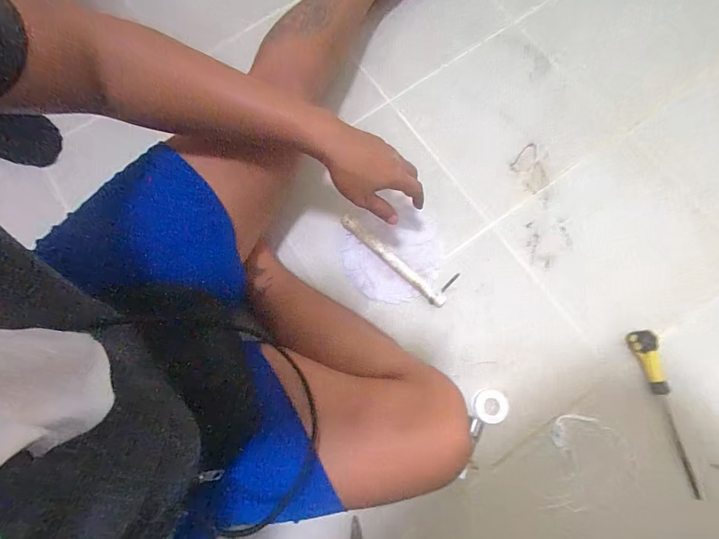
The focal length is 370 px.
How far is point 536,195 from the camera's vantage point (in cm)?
65.1

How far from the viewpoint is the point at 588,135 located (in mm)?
687

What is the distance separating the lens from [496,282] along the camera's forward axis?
62.0cm

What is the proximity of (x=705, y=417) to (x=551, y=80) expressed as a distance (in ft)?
2.06

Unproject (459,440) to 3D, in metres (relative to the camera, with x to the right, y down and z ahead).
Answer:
(0.113, 0.195, 0.417)

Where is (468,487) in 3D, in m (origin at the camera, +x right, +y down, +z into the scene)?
(0.166, 0.332, 0.560)

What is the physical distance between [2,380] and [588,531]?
0.69 m

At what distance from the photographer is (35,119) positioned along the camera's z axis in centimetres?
67.5

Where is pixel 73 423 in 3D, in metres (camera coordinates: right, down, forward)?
(-0.172, 0.093, 0.221)

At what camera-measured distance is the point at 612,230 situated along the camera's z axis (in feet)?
2.14

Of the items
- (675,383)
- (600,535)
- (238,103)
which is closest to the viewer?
(238,103)

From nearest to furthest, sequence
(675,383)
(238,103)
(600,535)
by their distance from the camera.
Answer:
(238,103) → (600,535) → (675,383)

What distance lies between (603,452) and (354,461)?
1.324 feet

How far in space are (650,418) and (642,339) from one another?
0.12 metres

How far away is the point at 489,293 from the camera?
2.028 feet

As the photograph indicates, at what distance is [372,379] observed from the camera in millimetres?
460

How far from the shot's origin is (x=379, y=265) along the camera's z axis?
2.010ft

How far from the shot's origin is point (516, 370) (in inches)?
22.98

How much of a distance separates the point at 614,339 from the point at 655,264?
0.557 ft

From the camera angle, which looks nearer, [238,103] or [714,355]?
[238,103]

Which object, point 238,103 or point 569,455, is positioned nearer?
point 238,103

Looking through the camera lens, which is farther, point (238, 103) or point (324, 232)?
point (324, 232)

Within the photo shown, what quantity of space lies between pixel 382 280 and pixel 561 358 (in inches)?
12.21
